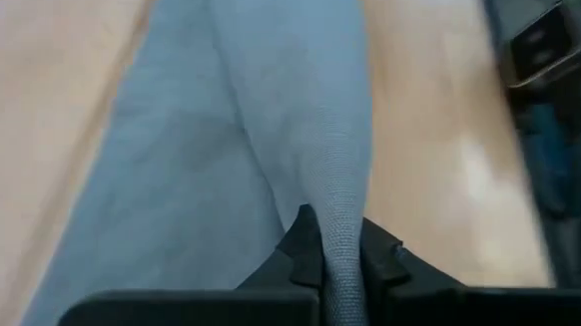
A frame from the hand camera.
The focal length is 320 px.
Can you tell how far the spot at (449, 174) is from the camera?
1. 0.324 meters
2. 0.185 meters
2
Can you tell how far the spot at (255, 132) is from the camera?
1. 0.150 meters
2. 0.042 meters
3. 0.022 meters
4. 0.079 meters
1
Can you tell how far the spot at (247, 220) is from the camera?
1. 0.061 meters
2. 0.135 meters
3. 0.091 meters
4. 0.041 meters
2
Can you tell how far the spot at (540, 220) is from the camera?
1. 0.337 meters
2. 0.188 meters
2
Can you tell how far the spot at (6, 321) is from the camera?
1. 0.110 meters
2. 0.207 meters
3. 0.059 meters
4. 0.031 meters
1
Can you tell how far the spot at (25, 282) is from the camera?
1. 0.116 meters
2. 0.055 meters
1
